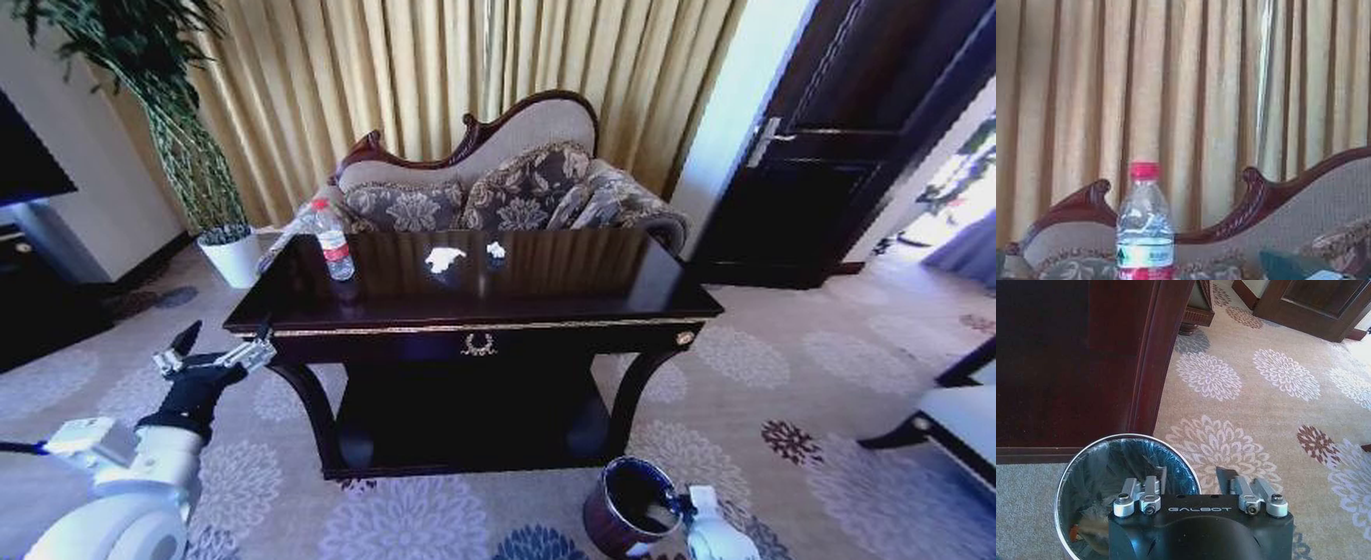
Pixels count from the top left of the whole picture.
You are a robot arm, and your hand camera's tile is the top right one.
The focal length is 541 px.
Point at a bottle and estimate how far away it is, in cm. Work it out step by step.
Pixel: (1143, 237)
Edges: (1117, 232), (1174, 232)
Size in pixels = 1174 - 1117 = 57 px
Physical size ≈ 6.4 cm
Depth = focal length · physical size / size in pixels = 541 · 6.4 / 57 = 60.7 cm
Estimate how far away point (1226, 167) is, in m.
2.52
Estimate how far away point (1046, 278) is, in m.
1.74
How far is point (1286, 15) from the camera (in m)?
2.57
